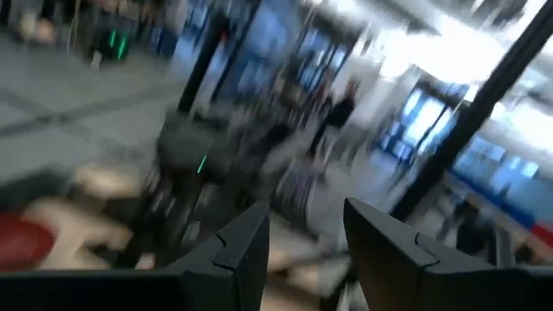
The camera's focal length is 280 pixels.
Give the 3D distance separating pixel (501, 247) and pixel (237, 89). Tell me briefly. Roughly 88.0 centimeters in a straight line.
I need to know which of pixel (365, 180) and pixel (237, 89) is farther from the camera. Tell me briefly. pixel (365, 180)
Guess how far pixel (30, 238) is from the lens. Answer in a sentence. I'd say 47.8 centimeters.
Compute the depth of pixel (501, 247) in camera coordinates. Tell me briefly. Roughly 62.1 centimeters from the viewpoint.
Distance from camera: which is greater, pixel (22, 250) or pixel (391, 75)? Answer in a sentence. The more distant is pixel (391, 75).
